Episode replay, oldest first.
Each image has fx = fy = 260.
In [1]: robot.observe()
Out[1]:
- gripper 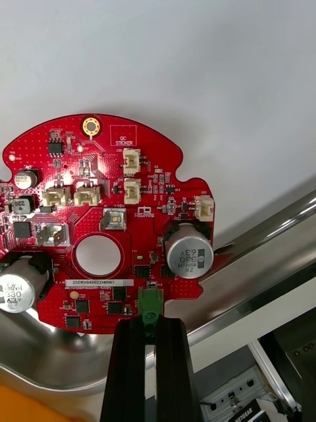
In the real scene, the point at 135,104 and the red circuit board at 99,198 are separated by 45 mm, point to point.
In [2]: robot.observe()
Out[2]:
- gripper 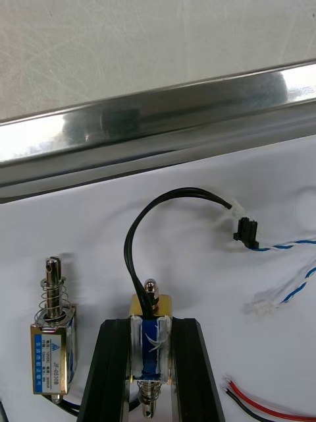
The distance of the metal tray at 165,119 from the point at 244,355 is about 118 mm.
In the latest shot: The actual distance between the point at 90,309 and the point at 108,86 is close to 92 mm.
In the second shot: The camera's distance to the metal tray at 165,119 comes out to 73 mm.
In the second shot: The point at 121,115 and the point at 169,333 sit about 77 mm from each other.
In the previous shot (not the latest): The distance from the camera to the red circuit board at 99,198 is 99 mm.
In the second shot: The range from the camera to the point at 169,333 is 94 mm.
